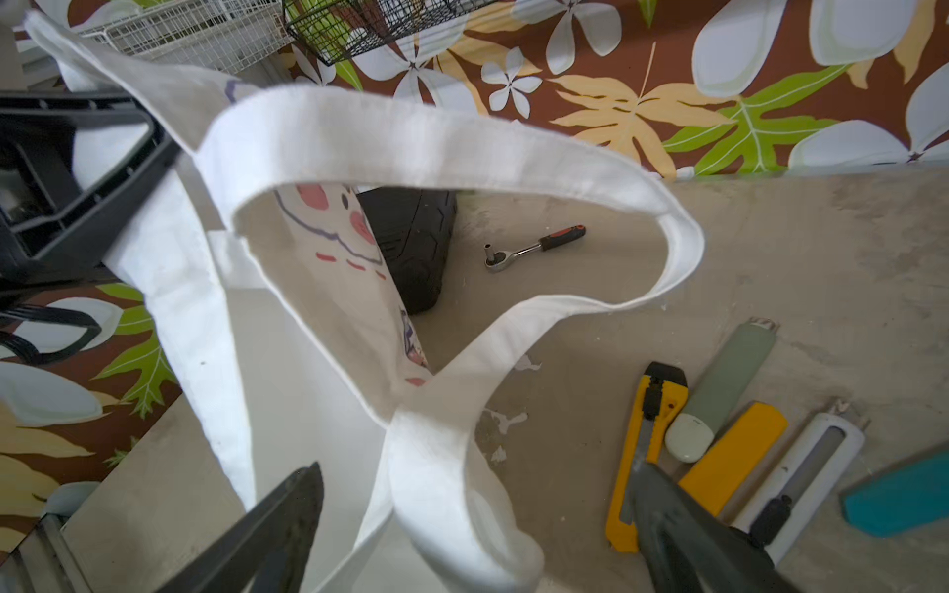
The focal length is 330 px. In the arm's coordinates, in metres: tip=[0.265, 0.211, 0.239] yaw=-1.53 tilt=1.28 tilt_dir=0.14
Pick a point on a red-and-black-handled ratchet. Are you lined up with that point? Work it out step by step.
Red-and-black-handled ratchet: at (498, 260)
Spot straight below the gripper: below the image
Error right in the image ≈ -0.033 m
Error up in the image ≈ 0.353 m
Image right, in the arm's axes = (cos(yaw), sin(yaw)) = (cos(-1.53), sin(-1.53)) = (0.041, -0.999)
Image up, in the arm's axes = (-sin(yaw), cos(yaw)) = (0.999, 0.041)
Move = error right × image right + error up × image up = -0.033 × (0.041, -0.999) + 0.353 × (0.999, 0.041) = (0.351, 0.047) m
Target = tip + move = (0.265, 0.211) + (0.351, 0.047) = (0.616, 0.258) m
Distance to move = √(0.351² + 0.047²) = 0.354 m
Lined up (within 0.02 m)? 0.354 ≥ 0.02, so no
